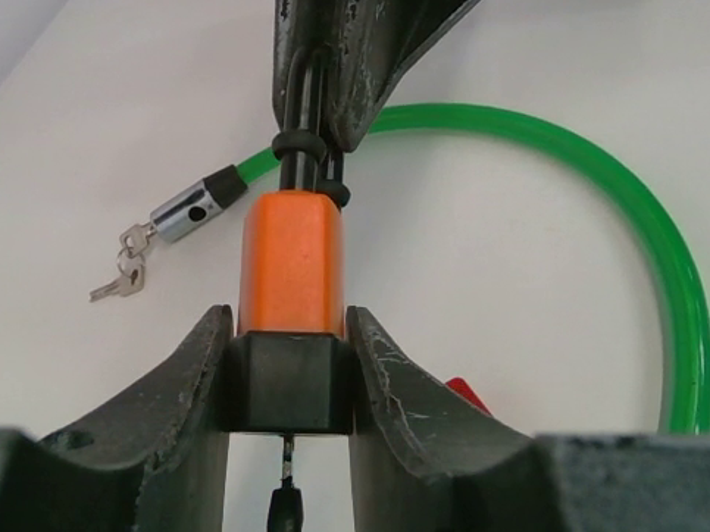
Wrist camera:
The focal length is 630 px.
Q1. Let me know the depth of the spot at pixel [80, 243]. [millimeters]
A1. 412 mm

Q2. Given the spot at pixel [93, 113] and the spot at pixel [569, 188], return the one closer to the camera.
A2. The spot at pixel [569, 188]

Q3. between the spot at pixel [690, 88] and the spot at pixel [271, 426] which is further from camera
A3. The spot at pixel [690, 88]

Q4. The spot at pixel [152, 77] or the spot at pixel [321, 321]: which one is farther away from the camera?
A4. The spot at pixel [152, 77]

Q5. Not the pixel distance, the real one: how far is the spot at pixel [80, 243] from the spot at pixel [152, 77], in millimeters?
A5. 171 mm

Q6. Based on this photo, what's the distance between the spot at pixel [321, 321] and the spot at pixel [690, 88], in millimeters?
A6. 254 mm

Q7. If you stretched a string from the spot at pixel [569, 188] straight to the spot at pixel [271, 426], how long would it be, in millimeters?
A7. 219 mm

